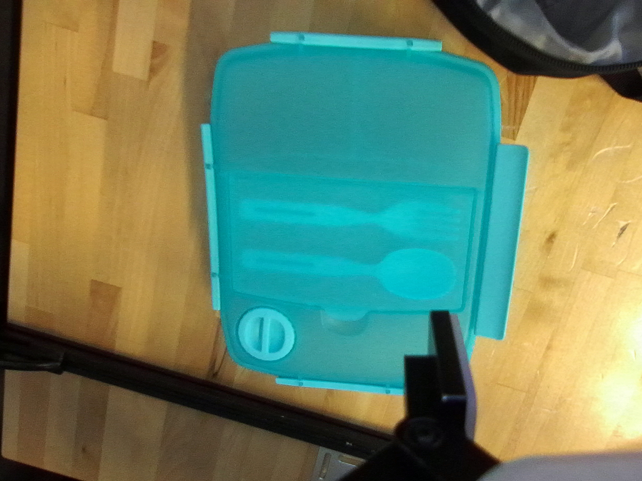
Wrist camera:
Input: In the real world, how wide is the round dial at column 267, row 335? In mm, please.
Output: 42 mm
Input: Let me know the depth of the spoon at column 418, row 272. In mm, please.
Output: 370 mm
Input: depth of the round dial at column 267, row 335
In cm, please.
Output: 39.6 cm
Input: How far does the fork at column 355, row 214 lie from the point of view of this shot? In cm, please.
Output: 36.1 cm
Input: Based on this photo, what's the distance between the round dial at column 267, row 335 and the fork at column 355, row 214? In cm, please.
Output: 11.0 cm
